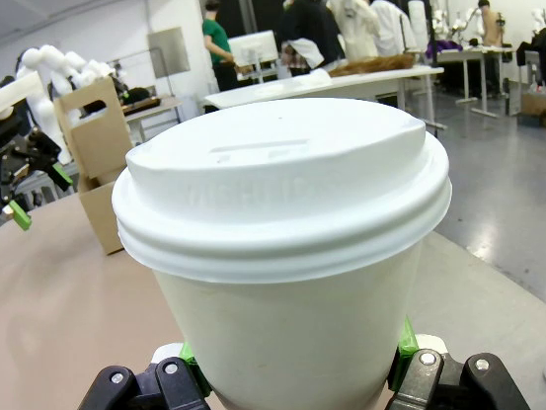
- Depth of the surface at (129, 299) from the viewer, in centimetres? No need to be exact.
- Looking through the camera, the surface at (129, 299) is about 36 cm away.
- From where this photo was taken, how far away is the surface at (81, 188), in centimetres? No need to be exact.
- The surface at (81, 188) lies at roughly 46 cm from the camera.
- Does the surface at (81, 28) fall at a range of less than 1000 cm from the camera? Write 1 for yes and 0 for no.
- 1
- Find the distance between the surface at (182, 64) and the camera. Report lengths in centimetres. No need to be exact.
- Relative to the camera, the surface at (182, 64) sits at a depth of 544 cm.
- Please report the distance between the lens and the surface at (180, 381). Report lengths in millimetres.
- The surface at (180, 381) has a depth from the camera of 88 mm.
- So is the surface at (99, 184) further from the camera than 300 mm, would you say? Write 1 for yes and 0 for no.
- 1
